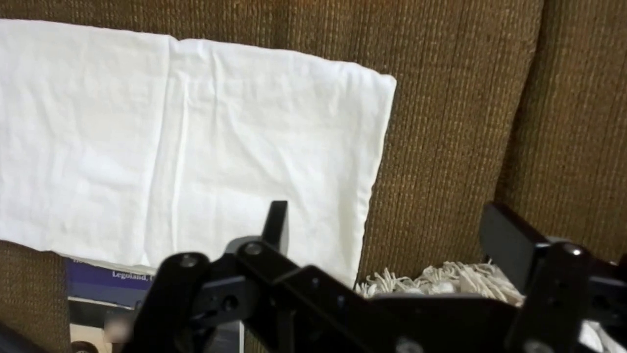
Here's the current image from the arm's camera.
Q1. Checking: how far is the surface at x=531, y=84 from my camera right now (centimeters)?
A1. 24.5 centimeters

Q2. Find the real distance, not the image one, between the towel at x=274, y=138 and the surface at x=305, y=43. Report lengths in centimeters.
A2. 6.8 centimeters

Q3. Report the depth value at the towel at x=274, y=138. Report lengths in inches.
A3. 10.0 inches

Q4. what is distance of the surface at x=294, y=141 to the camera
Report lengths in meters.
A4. 0.252 meters

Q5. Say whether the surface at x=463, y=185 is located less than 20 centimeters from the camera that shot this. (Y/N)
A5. N

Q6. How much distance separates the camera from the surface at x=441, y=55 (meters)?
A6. 0.241 meters

